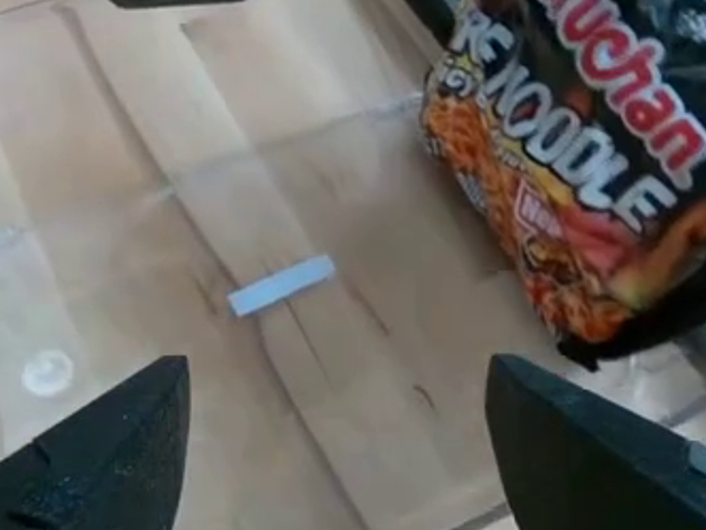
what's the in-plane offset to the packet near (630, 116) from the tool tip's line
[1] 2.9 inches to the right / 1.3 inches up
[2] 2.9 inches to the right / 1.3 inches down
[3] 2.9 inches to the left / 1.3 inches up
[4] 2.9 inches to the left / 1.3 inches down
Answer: [1] 2.9 inches to the right / 1.3 inches up
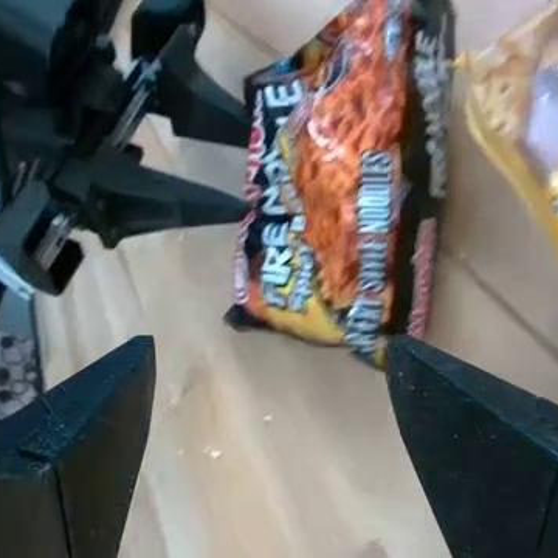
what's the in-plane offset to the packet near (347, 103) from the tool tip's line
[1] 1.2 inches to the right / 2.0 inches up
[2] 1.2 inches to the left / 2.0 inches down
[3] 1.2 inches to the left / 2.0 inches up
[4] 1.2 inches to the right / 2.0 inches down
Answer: [1] 1.2 inches to the right / 2.0 inches up
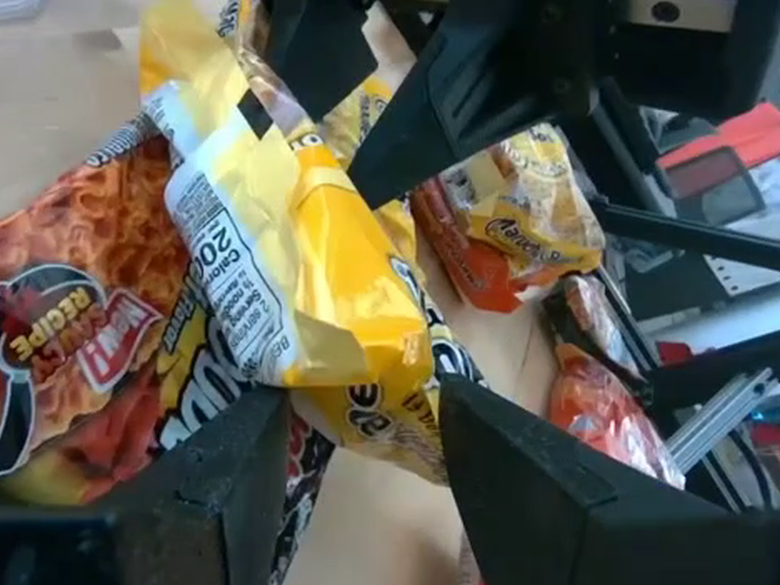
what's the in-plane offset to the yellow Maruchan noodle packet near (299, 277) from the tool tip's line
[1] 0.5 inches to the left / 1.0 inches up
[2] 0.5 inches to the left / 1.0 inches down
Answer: [1] 0.5 inches to the left / 1.0 inches up
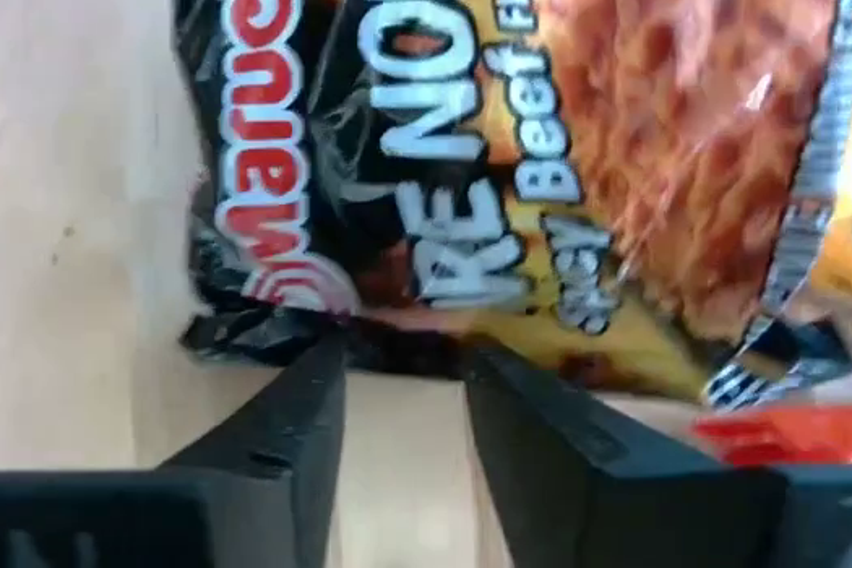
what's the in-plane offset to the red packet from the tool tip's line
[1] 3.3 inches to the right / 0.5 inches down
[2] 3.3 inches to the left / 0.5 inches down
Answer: [1] 3.3 inches to the right / 0.5 inches down
